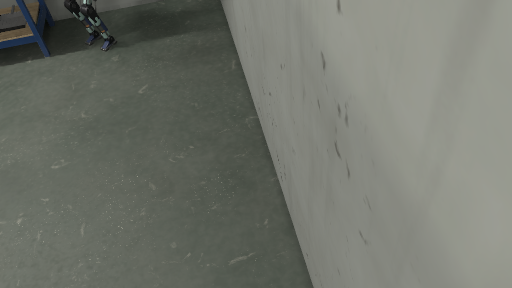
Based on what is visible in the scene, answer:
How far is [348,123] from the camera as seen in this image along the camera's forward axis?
1.16 m

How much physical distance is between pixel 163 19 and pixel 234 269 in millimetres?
2670

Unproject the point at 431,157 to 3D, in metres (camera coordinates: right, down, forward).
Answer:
(0.286, 0.022, 0.746)

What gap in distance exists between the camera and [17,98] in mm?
3679

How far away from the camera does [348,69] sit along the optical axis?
1.07 meters

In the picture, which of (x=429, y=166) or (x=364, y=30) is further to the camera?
(x=364, y=30)

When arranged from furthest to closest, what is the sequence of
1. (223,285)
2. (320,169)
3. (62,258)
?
(62,258), (223,285), (320,169)

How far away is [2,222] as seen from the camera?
2865 millimetres

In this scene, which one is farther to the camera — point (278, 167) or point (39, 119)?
point (39, 119)

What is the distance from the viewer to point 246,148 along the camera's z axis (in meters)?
3.11

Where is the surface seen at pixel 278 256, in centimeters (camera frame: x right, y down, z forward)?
(12.5, 62.7, 254.9)

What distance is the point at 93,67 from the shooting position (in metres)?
3.87

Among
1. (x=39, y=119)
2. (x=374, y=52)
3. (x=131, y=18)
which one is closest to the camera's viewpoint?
(x=374, y=52)

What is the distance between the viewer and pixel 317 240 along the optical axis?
1983mm

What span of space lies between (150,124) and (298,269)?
1.56 m

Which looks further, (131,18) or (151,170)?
(131,18)

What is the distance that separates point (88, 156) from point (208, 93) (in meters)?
0.99

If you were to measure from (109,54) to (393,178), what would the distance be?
138.75 inches

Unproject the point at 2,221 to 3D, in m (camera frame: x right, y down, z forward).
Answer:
(-1.591, 0.486, 2.870)

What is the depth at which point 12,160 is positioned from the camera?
10.561ft

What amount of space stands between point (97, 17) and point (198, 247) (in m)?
2.24

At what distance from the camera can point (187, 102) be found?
11.402ft

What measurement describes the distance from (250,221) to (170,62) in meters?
1.74
